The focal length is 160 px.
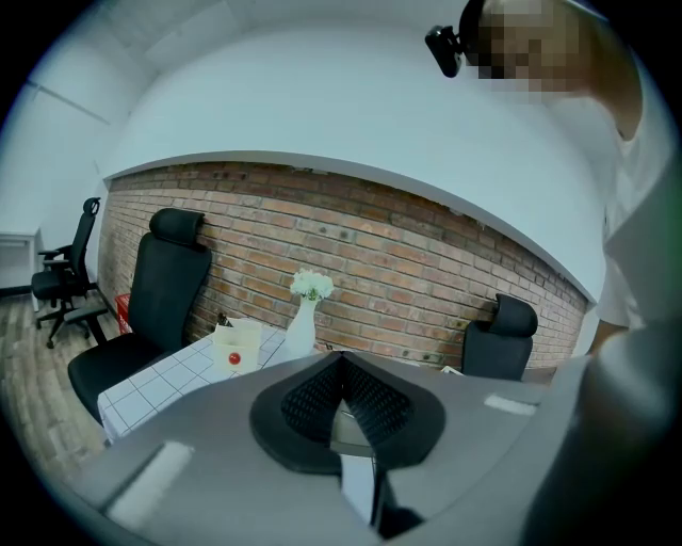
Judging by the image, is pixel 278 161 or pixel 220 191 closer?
pixel 278 161

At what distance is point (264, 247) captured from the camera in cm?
63.2

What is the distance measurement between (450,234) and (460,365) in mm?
635

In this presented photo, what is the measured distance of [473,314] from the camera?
60.5cm

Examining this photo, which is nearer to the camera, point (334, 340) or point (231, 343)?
point (231, 343)

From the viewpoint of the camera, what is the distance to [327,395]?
3.20 inches

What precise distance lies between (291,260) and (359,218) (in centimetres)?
31.9

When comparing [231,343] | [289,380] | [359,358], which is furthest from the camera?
[231,343]

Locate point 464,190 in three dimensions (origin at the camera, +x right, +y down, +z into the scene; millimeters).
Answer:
(440, -294, 452)

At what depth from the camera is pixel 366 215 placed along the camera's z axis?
1.994ft

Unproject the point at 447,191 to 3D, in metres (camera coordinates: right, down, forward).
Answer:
(0.364, -0.278, 0.456)

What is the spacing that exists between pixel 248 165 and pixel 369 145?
0.56 metres

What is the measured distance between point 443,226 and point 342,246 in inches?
17.21

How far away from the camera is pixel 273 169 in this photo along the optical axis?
0.61 meters

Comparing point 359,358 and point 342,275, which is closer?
point 359,358

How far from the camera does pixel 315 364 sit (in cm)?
8.6

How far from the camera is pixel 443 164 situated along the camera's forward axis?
45.1 cm

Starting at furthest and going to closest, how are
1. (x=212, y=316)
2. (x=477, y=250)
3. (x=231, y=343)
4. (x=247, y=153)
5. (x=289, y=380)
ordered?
1. (x=212, y=316)
2. (x=477, y=250)
3. (x=247, y=153)
4. (x=231, y=343)
5. (x=289, y=380)

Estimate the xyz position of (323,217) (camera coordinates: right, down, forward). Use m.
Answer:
(-0.067, -0.221, 0.615)

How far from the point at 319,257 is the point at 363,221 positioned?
8.90 inches

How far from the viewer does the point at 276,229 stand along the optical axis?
2.054ft

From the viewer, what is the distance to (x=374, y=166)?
1.522 feet

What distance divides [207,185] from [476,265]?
4.498 ft
